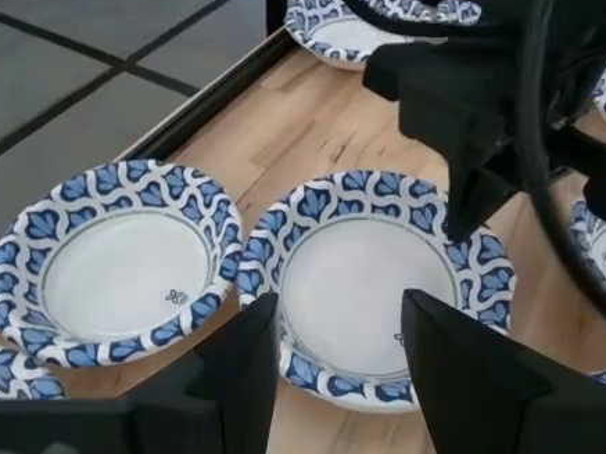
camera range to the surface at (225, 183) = 43.0cm
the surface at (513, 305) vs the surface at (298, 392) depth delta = 4.7cm
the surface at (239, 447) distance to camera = 6.6cm
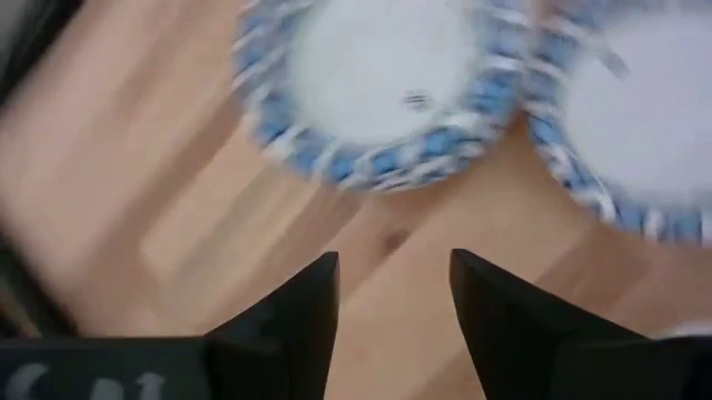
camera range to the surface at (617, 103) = 24.7cm
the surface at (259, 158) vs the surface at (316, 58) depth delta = 4.6cm
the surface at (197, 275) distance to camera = 32.8cm
